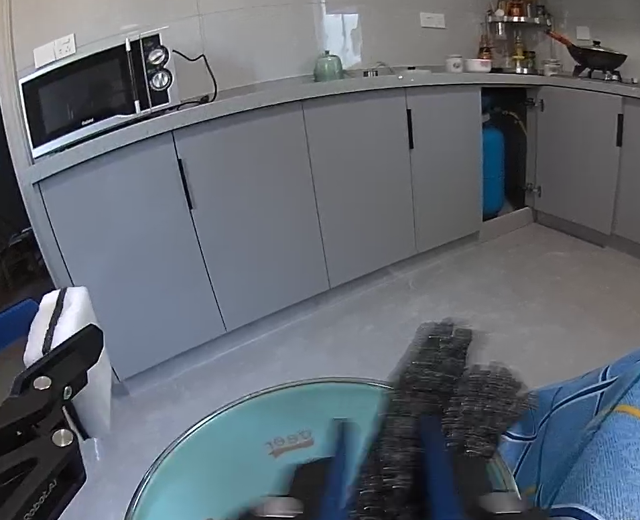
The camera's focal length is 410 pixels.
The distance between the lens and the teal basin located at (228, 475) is 27.3 cm.
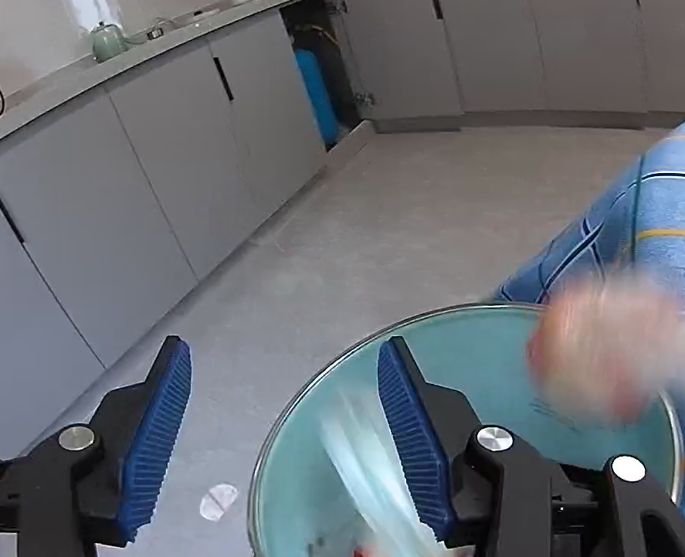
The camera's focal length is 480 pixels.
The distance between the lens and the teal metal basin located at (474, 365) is 32.3 cm.
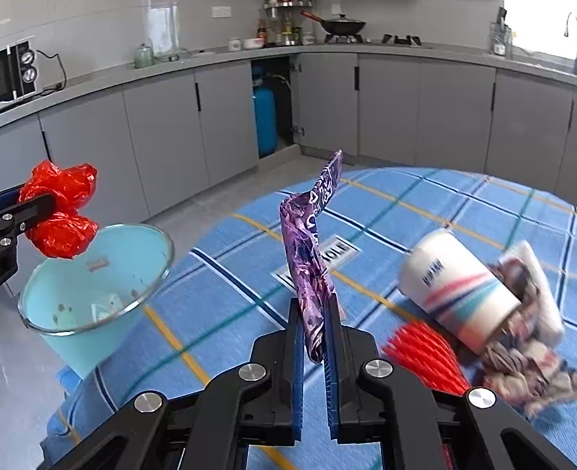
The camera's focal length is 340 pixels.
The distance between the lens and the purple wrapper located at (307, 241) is 13.3 cm.
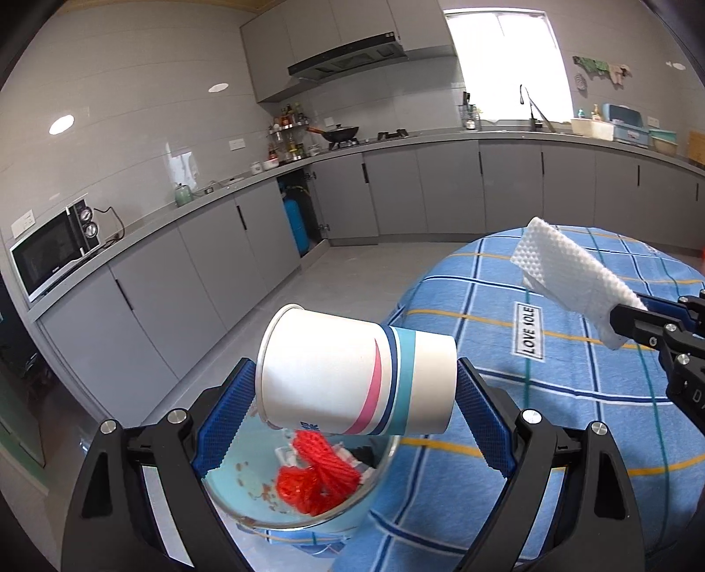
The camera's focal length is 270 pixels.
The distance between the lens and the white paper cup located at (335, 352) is 11.6 cm.
